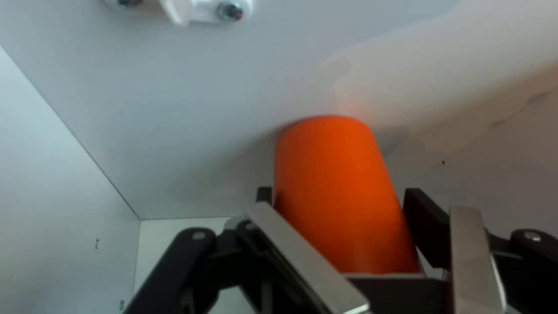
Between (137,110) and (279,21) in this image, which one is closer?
(279,21)

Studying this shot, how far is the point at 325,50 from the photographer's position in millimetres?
120

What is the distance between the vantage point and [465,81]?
5.80 inches

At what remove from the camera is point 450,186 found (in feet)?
0.764

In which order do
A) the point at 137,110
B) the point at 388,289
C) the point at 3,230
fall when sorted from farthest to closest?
the point at 137,110, the point at 3,230, the point at 388,289

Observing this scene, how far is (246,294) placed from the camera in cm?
11.7

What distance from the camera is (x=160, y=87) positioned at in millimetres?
132

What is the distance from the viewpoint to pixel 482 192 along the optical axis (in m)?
0.207

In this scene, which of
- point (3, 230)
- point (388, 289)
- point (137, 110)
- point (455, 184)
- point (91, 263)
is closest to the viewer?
point (388, 289)

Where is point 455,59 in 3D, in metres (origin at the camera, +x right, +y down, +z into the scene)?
(0.072, -0.041, 0.132)

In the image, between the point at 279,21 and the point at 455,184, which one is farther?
the point at 455,184

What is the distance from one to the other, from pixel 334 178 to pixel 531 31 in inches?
3.67

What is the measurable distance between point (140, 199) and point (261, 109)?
15.4 cm

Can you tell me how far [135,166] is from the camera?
19.8cm

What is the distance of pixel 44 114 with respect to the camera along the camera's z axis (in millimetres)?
134

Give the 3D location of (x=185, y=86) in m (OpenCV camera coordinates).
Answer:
(-0.040, -0.030, 0.132)

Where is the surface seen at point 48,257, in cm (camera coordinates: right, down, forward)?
(-10.1, 4.3, 13.9)

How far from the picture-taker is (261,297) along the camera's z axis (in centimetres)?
10.6

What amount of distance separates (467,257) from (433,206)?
50 millimetres

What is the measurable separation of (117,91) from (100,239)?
11.3 cm

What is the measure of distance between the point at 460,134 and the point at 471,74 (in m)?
0.066

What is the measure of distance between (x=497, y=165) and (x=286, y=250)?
167 mm
